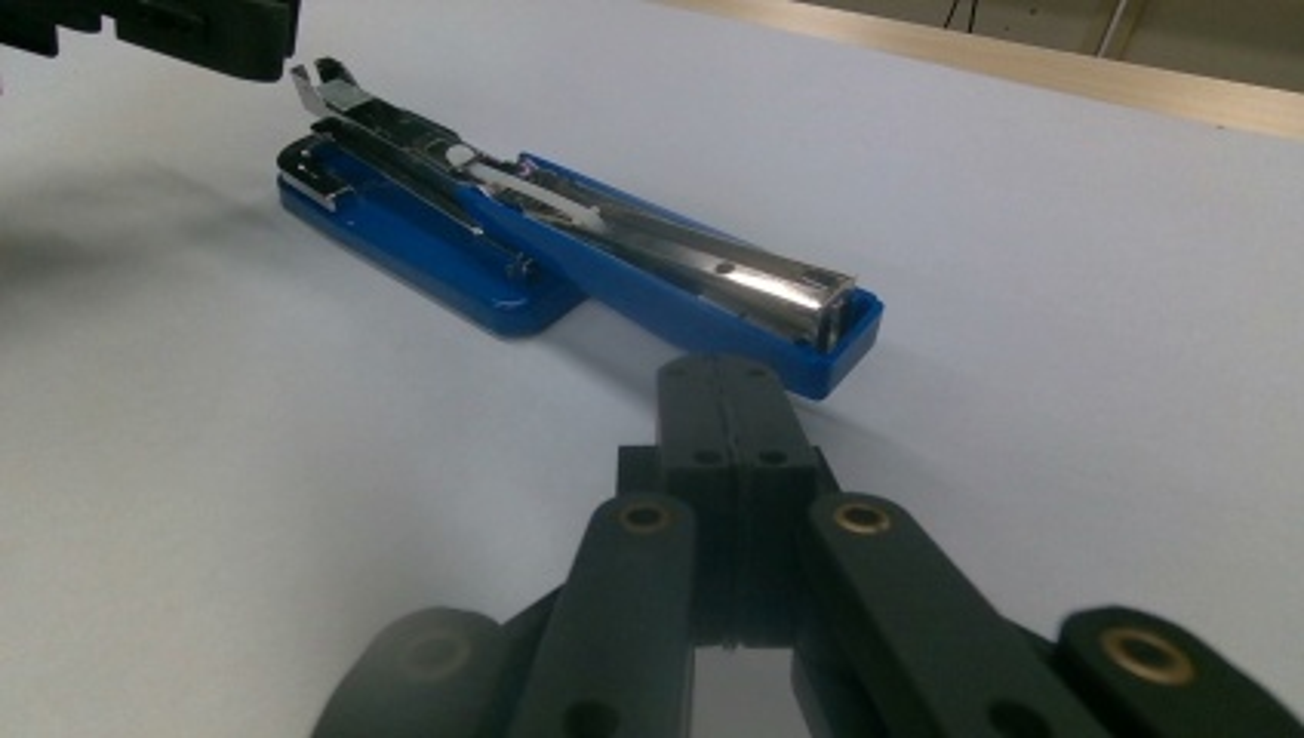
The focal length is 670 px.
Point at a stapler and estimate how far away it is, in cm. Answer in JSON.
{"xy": [508, 238], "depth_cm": 17.7}
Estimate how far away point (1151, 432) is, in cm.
15.1
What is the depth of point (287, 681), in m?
0.12
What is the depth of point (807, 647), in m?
0.07
